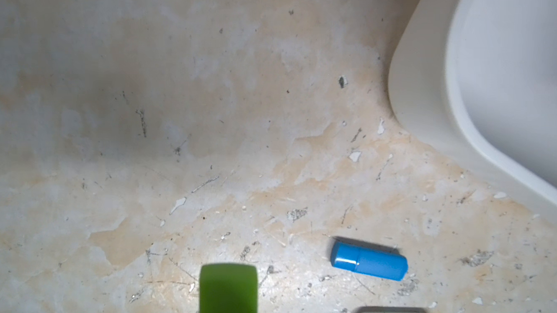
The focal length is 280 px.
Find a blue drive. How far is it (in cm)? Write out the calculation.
Position in the image: (356, 258)
Endpoints: (331, 253), (407, 270)
Apparent size = sqrt((407 - 331)**2 + (270 - 253)**2) = 78 px
Actual size ~ 5.3 cm
Depth = focal length * actual size / apparent size = 280 * 5.3 / 78 = 19.0 cm
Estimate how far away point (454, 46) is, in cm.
11.3
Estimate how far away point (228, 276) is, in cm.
7.9
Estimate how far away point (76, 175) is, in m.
0.183
